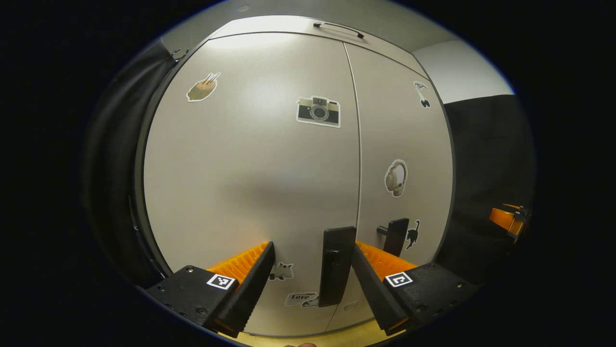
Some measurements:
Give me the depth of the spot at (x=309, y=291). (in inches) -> About 5 in
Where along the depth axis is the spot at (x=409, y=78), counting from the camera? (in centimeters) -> About 18 cm
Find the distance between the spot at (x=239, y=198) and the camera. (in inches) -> About 5 in
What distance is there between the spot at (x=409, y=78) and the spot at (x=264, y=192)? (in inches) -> About 13 in
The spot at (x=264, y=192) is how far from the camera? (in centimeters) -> About 13 cm
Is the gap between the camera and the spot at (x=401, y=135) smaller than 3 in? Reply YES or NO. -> NO
